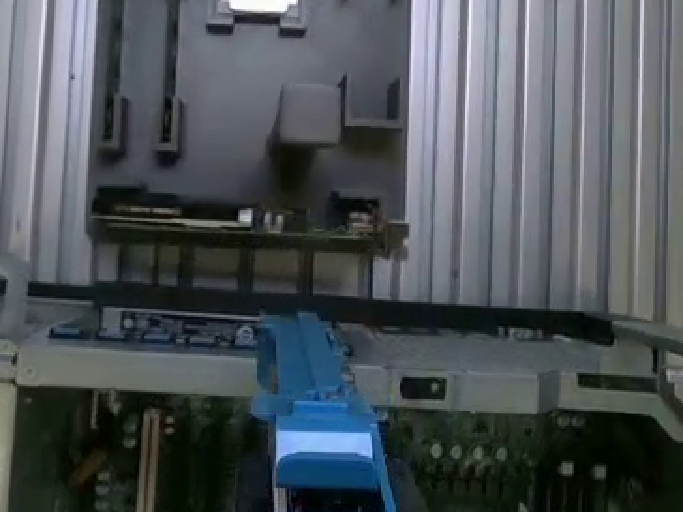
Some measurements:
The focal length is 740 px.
The distance of the blue plastic carrier rail near column 325, row 488 from pixel column 524, row 126 is about 0.426 metres.
The distance from the camera to pixel column 132, row 319 is 0.453 metres.
The distance between the lens and pixel column 265, row 27 is 0.472 metres.
The distance from the camera to pixel column 524, row 257 is 0.505 metres.
